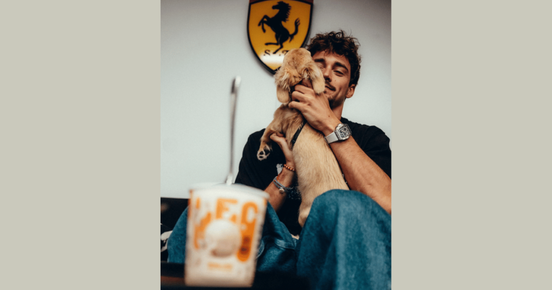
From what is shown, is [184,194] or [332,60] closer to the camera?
[184,194]

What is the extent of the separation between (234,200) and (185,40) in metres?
0.86

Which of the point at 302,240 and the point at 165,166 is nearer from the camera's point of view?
the point at 302,240

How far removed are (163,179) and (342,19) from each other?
2.92 ft

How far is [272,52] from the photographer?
1.21 metres

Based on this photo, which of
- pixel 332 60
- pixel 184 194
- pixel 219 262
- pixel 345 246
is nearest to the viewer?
pixel 219 262

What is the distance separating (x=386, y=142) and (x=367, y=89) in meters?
0.22

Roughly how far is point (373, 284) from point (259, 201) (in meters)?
0.34

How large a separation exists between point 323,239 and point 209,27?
878 mm

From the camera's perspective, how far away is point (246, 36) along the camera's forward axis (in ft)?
3.85

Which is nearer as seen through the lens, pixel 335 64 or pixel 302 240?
pixel 302 240

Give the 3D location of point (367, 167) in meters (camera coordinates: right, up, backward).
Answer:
(0.30, -0.08, -1.00)

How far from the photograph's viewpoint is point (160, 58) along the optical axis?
1089 mm

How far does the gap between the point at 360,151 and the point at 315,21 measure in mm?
533

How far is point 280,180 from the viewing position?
1.17m

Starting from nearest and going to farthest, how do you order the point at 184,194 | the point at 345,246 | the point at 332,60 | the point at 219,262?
1. the point at 219,262
2. the point at 345,246
3. the point at 184,194
4. the point at 332,60

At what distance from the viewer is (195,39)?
1.14 m

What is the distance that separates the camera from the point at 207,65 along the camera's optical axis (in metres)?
1.15

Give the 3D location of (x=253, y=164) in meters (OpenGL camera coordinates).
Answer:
(-0.09, -0.08, -1.25)

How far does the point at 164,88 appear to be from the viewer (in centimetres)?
110

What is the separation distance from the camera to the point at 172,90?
1.11 metres

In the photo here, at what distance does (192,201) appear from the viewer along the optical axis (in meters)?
0.47

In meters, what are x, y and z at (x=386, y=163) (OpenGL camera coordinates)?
(0.42, -0.07, -1.15)
